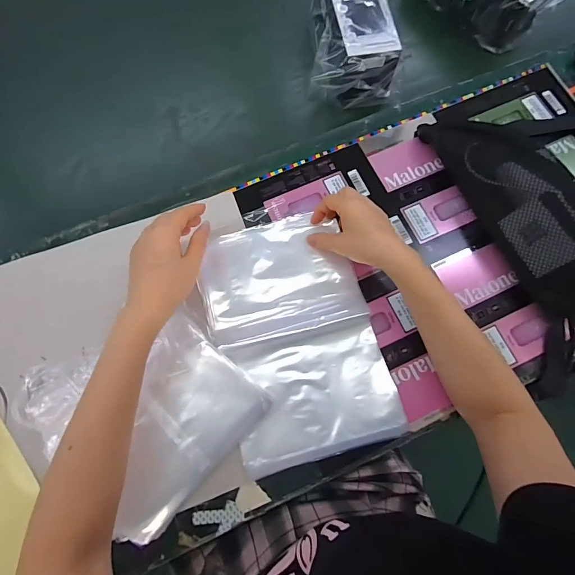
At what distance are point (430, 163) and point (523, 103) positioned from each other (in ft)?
0.594

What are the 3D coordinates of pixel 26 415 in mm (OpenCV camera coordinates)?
(-276, 136, 369)

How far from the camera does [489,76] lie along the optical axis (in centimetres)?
51.5

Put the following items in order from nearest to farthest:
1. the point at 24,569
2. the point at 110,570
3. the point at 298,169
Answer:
the point at 24,569 < the point at 110,570 < the point at 298,169

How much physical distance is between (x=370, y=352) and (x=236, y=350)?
0.517 ft

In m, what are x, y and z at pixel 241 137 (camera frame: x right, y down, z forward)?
(-0.067, -0.220, 0.511)

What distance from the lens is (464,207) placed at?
18.15 inches

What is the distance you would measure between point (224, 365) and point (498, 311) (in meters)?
0.333

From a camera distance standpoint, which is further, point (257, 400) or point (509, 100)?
point (509, 100)

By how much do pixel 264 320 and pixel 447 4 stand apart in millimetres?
586

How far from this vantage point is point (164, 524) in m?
0.369

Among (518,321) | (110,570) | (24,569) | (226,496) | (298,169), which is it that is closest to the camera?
(24,569)

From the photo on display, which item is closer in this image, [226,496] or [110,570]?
[110,570]

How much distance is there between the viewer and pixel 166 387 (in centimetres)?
37.2

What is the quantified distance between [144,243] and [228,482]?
0.877 ft

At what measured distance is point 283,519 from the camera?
1.363 feet

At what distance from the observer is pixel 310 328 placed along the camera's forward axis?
0.403 m

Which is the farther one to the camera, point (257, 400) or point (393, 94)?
point (393, 94)

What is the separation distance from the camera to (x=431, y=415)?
392 mm

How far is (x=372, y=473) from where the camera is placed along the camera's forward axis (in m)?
0.498

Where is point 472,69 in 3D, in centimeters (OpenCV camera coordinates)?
(33.2, -39.1, 62.6)

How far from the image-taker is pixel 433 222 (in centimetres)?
45.9

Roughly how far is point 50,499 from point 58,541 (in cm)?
3.0
